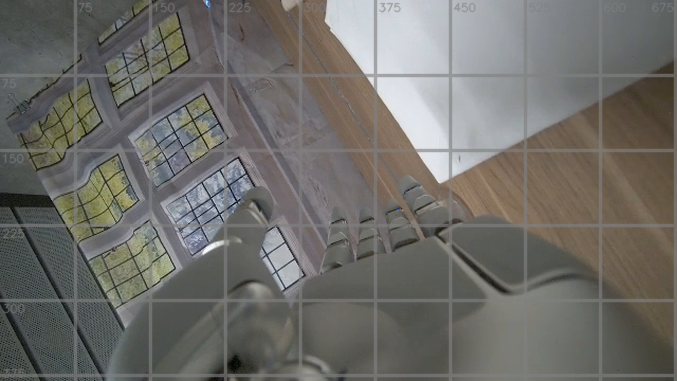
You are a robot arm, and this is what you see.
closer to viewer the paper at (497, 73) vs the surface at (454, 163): The paper at (497, 73)
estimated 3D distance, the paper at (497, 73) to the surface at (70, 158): 1.177 meters
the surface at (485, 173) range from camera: 0.229 meters
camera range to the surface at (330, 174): 0.751 meters
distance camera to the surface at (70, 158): 0.790 meters
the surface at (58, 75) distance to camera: 0.831 meters
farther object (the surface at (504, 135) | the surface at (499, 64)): The surface at (504, 135)
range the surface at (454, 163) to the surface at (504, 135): 0.073 meters
